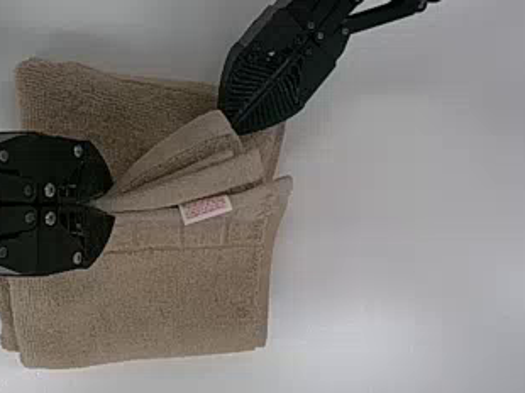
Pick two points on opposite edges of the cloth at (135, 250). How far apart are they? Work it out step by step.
Real size ≈ 20.5 cm
Edges: (120, 359), (161, 79)
Size in the image = sqrt((161 - 120)^2 + (359 - 79)^2) = 283 px
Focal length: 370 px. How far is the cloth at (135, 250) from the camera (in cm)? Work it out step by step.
Depth = focal length * real size / size in the image = 370 * 20.5 / 283 = 26.8 cm
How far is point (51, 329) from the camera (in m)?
0.252
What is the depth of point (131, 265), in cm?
25.7
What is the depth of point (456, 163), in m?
0.343
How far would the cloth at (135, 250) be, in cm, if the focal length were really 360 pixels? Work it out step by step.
Depth = focal length * real size / size in the image = 360 * 20.5 / 283 = 26.1 cm
